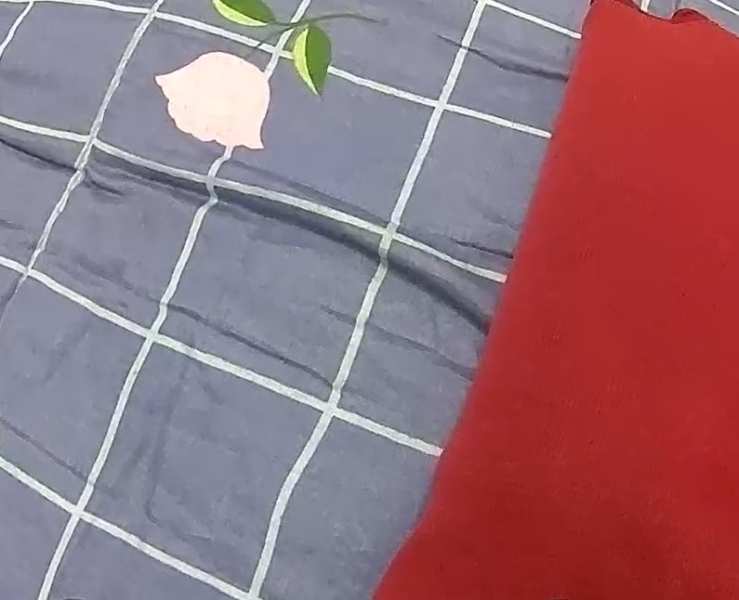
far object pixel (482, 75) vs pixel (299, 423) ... pixel (482, 75)
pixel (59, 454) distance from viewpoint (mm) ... 226
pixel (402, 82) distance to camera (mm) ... 270
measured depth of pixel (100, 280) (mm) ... 249
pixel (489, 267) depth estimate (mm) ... 242
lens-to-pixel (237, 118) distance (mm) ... 267
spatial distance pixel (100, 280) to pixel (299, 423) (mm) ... 96
